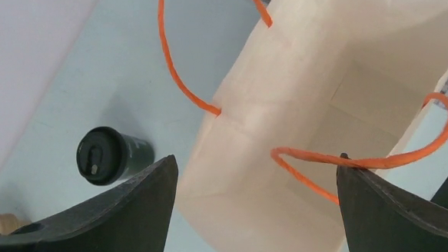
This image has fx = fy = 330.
Input: the cup located at (x=110, y=156) less than 20 cm from the end effector fingertips
Return JSON.
Output: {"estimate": false}
